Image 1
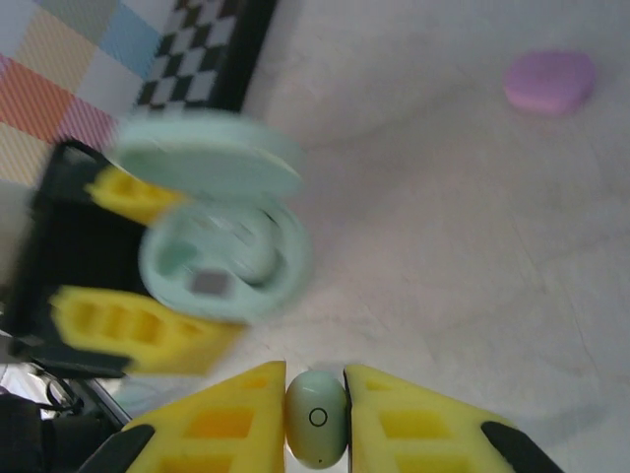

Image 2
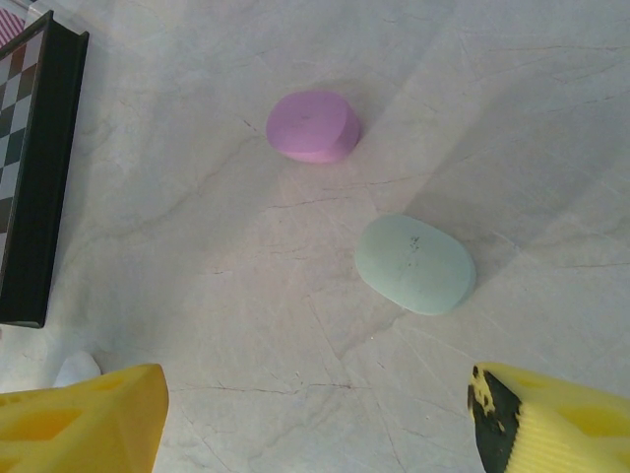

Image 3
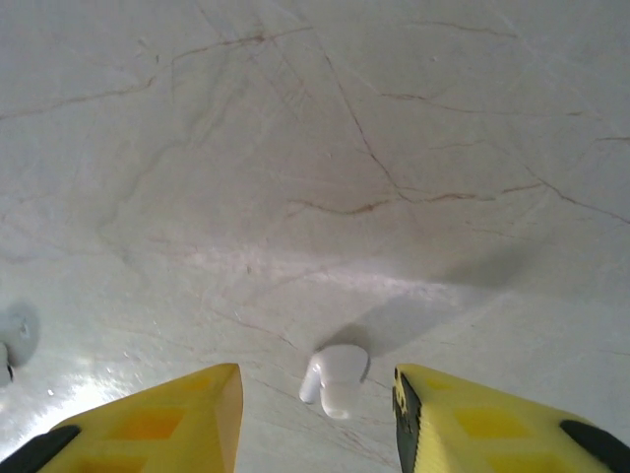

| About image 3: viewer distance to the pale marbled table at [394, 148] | 10 cm. |
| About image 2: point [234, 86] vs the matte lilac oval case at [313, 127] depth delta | 8 cm. |
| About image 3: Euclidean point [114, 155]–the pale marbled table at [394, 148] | 9 cm. |
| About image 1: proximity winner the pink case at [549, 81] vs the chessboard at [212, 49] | The pink case. |
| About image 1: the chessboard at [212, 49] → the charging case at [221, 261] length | 46 cm. |
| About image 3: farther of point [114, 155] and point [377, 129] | Point [114, 155]. |
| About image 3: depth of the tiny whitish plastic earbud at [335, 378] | 13 cm. |
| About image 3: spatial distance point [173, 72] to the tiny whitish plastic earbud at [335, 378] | 11 cm. |
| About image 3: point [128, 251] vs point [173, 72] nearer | Point [173, 72]. |
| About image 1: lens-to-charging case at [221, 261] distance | 12 cm. |
